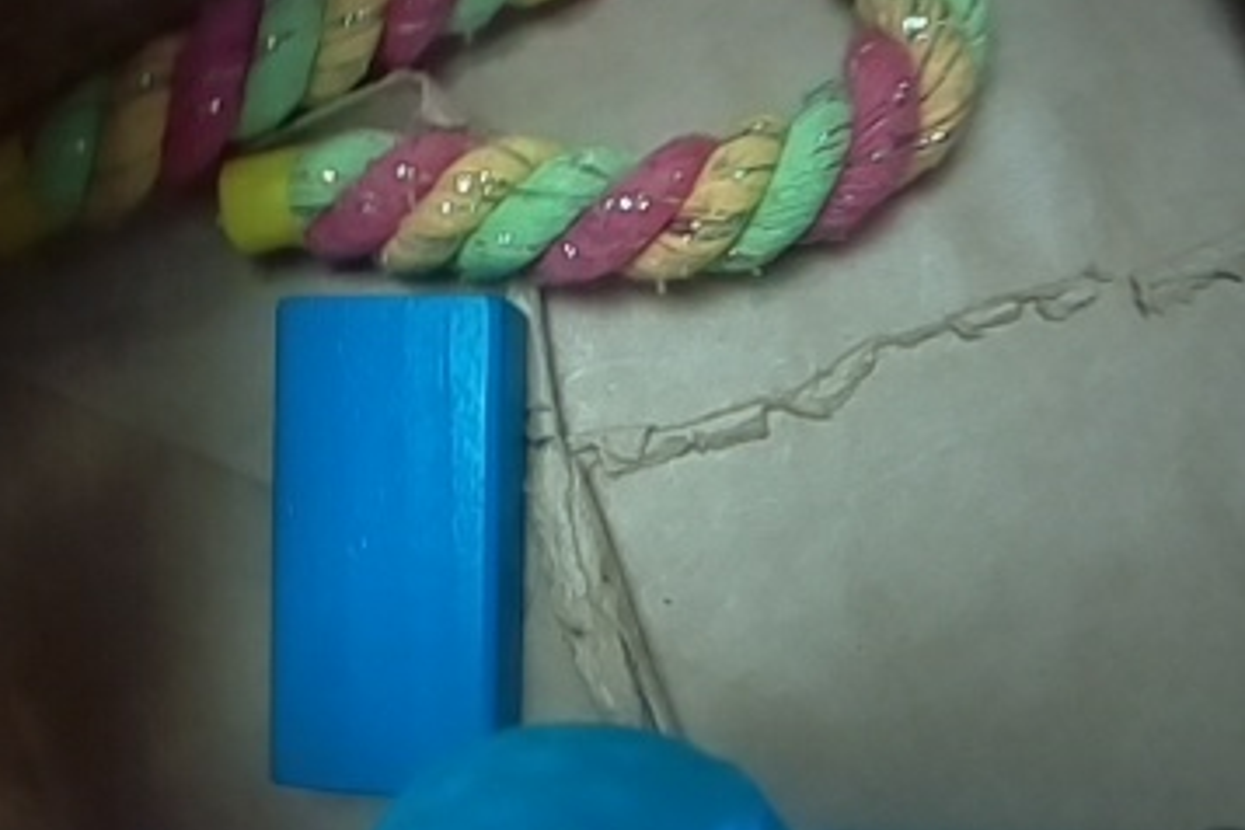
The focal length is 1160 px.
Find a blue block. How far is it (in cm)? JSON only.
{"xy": [402, 538], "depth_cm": 14.2}
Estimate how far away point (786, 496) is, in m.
0.15
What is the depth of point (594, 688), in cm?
15.0
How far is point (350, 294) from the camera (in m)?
0.16
